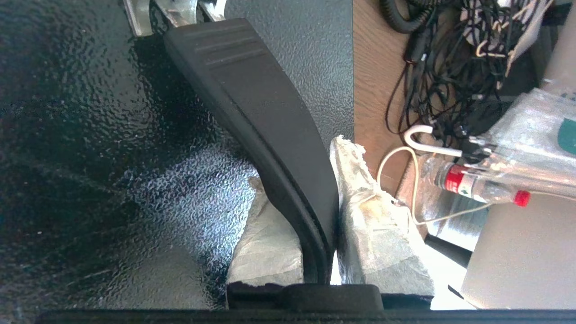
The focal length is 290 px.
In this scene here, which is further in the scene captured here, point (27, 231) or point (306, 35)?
point (306, 35)

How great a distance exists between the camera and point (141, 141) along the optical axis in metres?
0.162

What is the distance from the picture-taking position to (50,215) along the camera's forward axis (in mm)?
144

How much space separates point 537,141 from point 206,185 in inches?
20.51

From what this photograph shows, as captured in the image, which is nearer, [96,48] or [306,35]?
[96,48]

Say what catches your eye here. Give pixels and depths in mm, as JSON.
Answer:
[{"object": "case", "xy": [90, 157], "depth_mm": 147}]

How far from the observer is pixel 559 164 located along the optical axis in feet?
1.516

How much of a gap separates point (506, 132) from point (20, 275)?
1.962 feet

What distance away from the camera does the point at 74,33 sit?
0.129 metres

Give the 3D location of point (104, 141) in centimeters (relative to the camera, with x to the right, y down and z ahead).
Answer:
(-9.7, -1.2, 15.0)

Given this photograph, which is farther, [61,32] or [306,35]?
[306,35]

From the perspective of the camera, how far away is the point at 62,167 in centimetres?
14.1

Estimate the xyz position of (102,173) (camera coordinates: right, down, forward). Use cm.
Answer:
(-10.0, 0.5, 15.4)

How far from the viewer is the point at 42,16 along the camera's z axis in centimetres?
12.1

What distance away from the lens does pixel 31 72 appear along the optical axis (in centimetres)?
12.3

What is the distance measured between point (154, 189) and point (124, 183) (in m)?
0.017

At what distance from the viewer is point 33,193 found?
13.7cm

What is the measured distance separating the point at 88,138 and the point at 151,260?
8.8 cm
